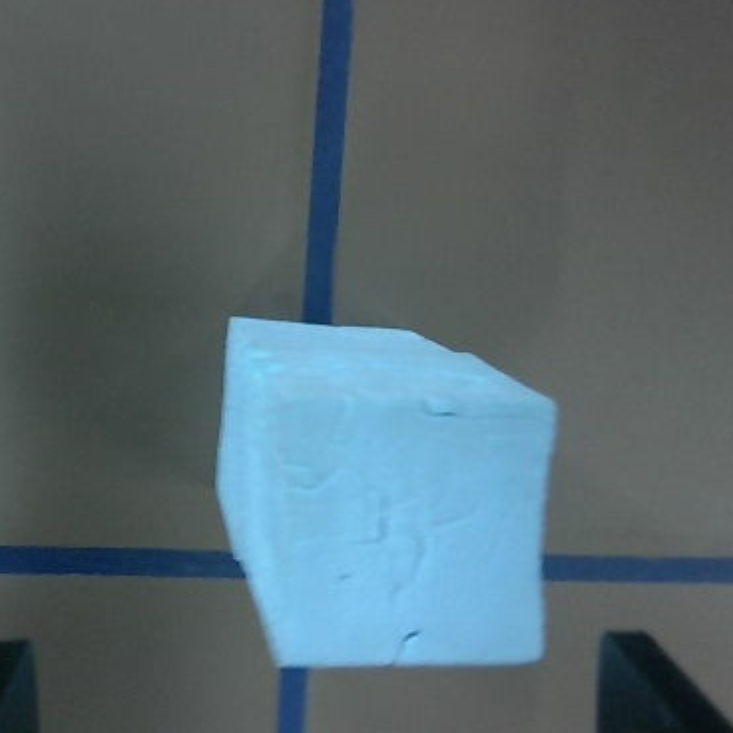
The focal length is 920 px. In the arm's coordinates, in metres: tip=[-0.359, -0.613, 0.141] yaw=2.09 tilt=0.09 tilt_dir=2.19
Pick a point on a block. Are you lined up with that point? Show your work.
Block: pixel (381, 477)
Going straight down, the gripper lands at: (283, 582)
Gap right in the picture ≈ 0.020 m
Gap up in the picture ≈ 0.022 m
Picture right, in the arm's axes = (cos(yaw), sin(yaw)) = (cos(2.09), sin(2.09)) = (-0.496, 0.868)
Picture up, in the arm's axes = (-sin(yaw), cos(yaw)) = (-0.868, -0.496)
Move = gap right × picture right + gap up × picture up = 0.020 × (-0.496, 0.868) + 0.022 × (-0.868, -0.496) = (-0.029, 0.006) m
Target = tip + move = (-0.359, -0.613) + (-0.029, 0.006) = (-0.388, -0.607) m
Length of the move = √((-0.029)² + 0.006²) = 0.030 m
Lined up (within 0.02 m)? 0.030 ≥ 0.02, so no
